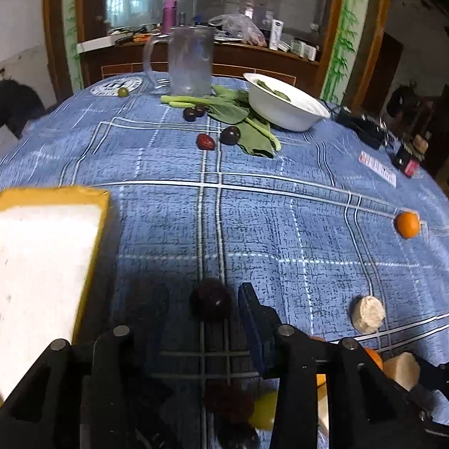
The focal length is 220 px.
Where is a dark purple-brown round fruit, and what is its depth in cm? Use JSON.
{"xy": [210, 299], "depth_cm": 12.5}
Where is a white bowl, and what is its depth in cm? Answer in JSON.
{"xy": [286, 102], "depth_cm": 24.0}
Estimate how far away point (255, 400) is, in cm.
9.2
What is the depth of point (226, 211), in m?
0.188
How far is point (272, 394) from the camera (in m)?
0.095
